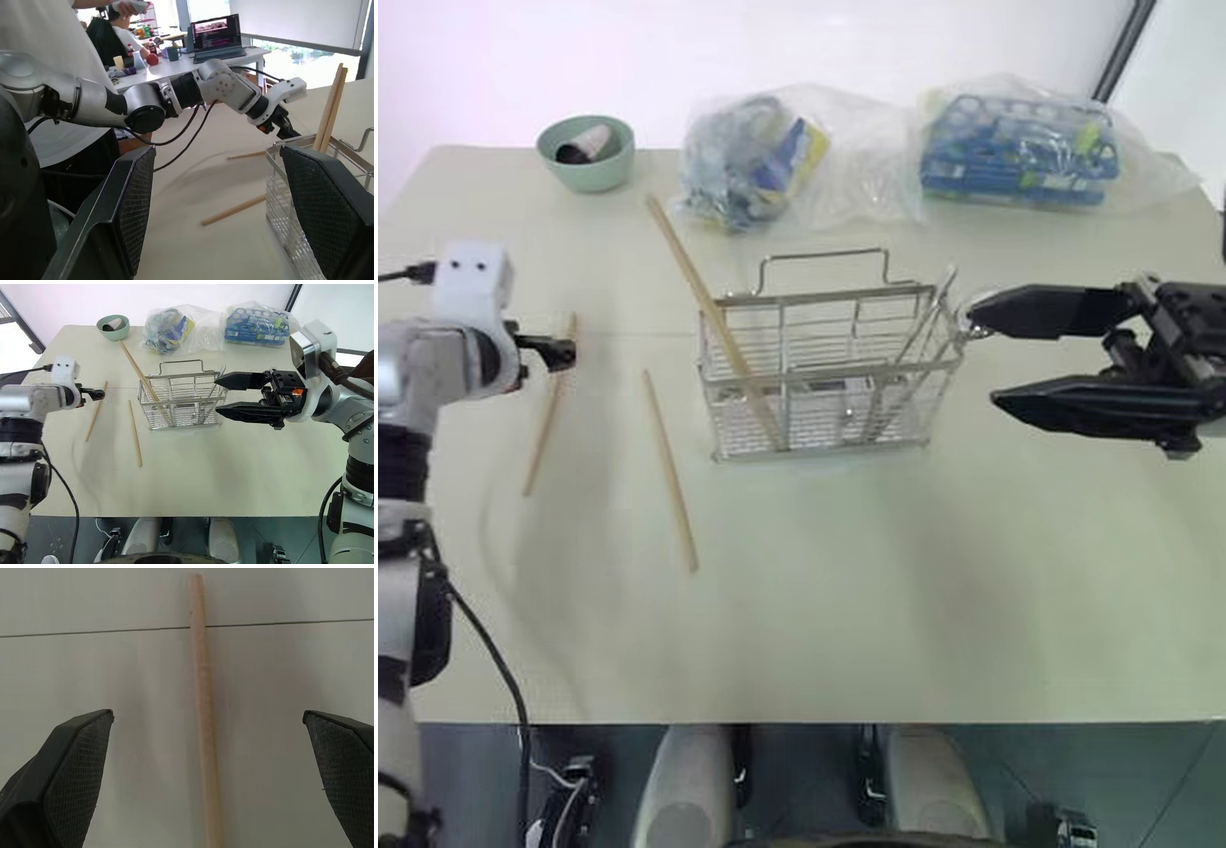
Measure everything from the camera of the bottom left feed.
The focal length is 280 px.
Q: distance between pixel (143, 647) and pixel (243, 750) (centimeters)? Answer in JSON. Answer: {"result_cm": 7.3}
Depth to the stick at (202, 712), please. I need it in centimeters. Answer in JSON. Answer: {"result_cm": 13.7}
From the camera's point of view, is pixel (277, 602) more than 7 cm away? Answer in JSON. Answer: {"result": true}
Could you estimate how far pixel (169, 722) is from the camera (centimeters)? Answer in JSON. Answer: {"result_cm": 13.6}
I'd like to know the distance between the stick at (202, 712) and pixel (219, 696). I need it in centimeters. Answer in JSON. Answer: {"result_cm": 1.2}
Can you estimate how far pixel (169, 722) is from pixel (238, 736) (centimeters)? Answer in JSON. Answer: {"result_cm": 3.3}
distance camera pixel (219, 696)
I need it in centimeters. Answer in JSON. Answer: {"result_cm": 13.8}
Work out how far pixel (207, 787) is from pixel (277, 602). I need it in centimeters. Answer in JSON. Answer: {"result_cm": 10.6}
